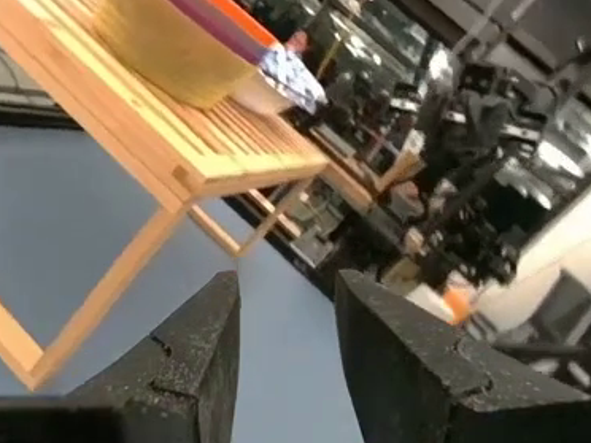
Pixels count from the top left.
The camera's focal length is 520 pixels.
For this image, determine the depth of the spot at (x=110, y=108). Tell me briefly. Estimated at 246 mm.
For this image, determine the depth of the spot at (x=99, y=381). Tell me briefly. Estimated at 62 mm.
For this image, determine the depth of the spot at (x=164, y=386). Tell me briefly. Estimated at 60 mm.
